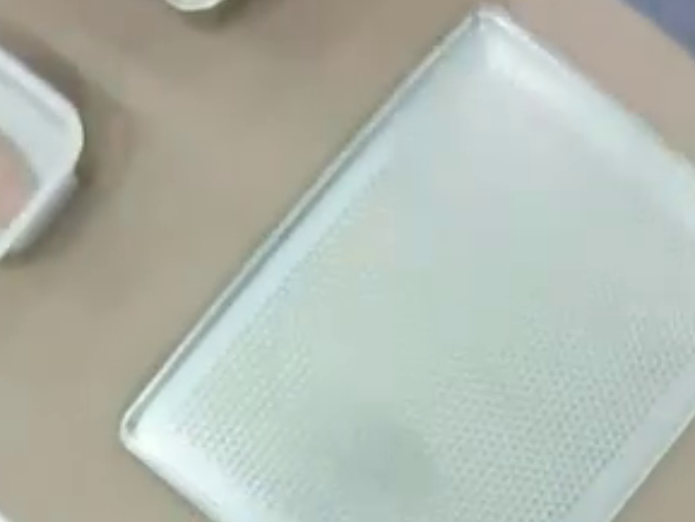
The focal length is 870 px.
> If you measured straight from the spot at pixel (181, 145) to the spot at pixel (679, 453) with a ruler, what would you get in cm? Number only.
41.7
> What distance separates the spot at pixel (679, 453) from the camera in cm? Number only.
57.9
> Tell me the distance from the viewpoint to the spot at pixel (474, 111). [cm] Number only.
62.1
> Depth of the spot at pixel (32, 61) from the viewer in cm? Number only.
63.9
> Tell me how far into the scene the spot at pixel (407, 244) sits, measured from the camera. [cm] Number only.
60.8
> Depth estimate for the spot at pixel (70, 8), please. [cm] Number only.
64.4
